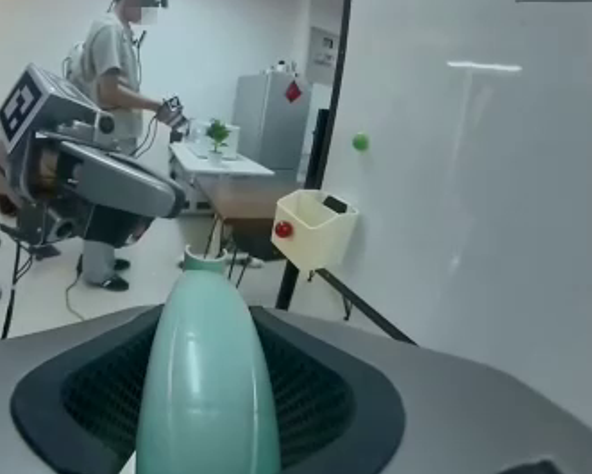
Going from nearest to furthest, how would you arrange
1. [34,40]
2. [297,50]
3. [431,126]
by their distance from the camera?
[431,126]
[34,40]
[297,50]

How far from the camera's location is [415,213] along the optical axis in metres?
0.440

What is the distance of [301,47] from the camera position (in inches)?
105.39

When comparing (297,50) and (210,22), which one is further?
(297,50)

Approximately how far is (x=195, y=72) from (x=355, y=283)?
2726 mm

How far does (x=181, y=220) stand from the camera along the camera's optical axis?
274.1cm

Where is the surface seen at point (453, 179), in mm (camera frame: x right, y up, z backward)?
(231, 71, -385)

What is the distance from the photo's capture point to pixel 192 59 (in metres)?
2.229

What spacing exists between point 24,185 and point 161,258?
2101 mm

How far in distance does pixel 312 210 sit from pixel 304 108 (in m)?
2.308

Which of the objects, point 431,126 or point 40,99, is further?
point 431,126

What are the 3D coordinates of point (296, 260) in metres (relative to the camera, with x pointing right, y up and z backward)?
(0.001, -0.044, -0.525)

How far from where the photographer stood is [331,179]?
0.580 meters

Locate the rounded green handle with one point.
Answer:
[201, 428]

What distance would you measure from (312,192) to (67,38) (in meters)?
2.930

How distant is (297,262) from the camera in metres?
0.522

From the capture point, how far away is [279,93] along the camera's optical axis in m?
2.279

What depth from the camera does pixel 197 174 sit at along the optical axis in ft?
5.179
